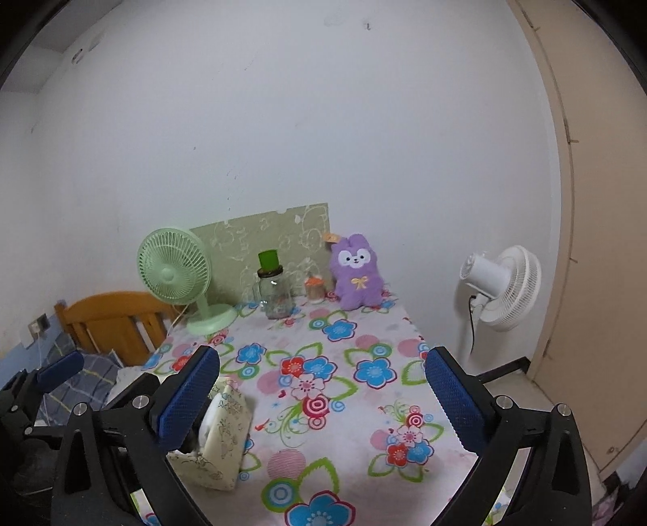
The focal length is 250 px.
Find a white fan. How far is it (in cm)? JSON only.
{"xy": [506, 283], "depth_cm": 62.0}
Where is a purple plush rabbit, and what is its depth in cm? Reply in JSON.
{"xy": [354, 260], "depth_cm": 69.5}
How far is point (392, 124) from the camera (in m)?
0.641
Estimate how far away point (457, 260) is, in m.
0.808
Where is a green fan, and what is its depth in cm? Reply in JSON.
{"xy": [174, 265], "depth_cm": 53.9}
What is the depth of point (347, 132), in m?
0.652
